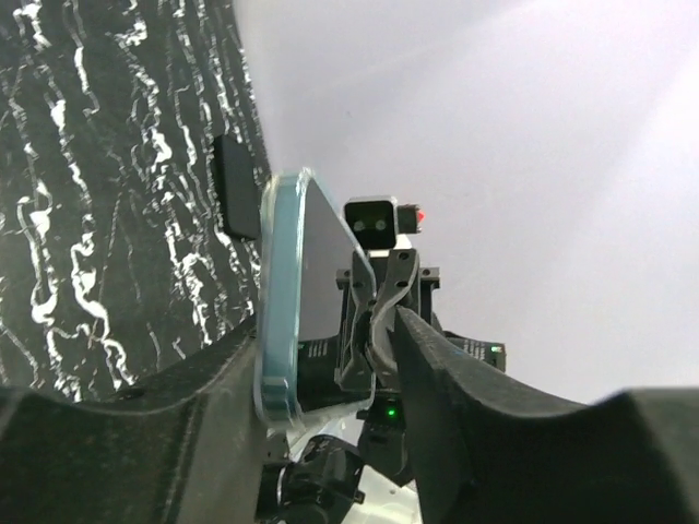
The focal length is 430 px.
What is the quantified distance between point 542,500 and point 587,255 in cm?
63.5

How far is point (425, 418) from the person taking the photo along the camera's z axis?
97mm

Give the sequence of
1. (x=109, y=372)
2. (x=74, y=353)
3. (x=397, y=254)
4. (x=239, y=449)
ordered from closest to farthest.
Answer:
(x=239, y=449) → (x=397, y=254) → (x=74, y=353) → (x=109, y=372)

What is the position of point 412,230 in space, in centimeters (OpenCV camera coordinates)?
(5.7, -2.8, 34.4)

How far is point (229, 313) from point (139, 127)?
247 mm

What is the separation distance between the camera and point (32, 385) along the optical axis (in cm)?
32.0

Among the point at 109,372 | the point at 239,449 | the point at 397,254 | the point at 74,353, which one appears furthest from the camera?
the point at 109,372

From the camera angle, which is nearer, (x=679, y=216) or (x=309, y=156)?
(x=679, y=216)

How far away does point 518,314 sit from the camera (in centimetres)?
64.0

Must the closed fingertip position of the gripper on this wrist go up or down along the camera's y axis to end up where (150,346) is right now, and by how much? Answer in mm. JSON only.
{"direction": "down", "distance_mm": 64}

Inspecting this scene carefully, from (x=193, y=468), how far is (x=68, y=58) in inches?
19.02

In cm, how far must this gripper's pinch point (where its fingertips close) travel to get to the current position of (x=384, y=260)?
17.7

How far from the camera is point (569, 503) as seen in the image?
0.144ft

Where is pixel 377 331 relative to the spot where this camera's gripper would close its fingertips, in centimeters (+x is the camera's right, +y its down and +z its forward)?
(1.9, 1.4, 6.2)

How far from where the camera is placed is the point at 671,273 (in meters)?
0.56

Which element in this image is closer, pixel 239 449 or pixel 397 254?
pixel 239 449

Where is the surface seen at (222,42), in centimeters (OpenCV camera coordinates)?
(-19.3, -36.1, 68.6)

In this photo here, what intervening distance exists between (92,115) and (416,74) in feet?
1.54

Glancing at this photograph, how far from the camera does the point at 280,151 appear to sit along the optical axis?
2.501 ft

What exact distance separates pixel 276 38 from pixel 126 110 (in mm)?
399

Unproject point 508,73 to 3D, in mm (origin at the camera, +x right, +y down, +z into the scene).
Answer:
(241, -277, 613)

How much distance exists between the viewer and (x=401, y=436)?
0.36 m

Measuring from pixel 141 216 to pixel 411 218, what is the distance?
293 millimetres

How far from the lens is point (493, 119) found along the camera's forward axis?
0.63m

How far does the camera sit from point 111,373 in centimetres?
38.3

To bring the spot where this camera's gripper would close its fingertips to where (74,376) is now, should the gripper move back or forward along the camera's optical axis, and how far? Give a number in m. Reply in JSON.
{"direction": "forward", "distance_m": 0.203}

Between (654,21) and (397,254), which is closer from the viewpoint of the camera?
(397,254)
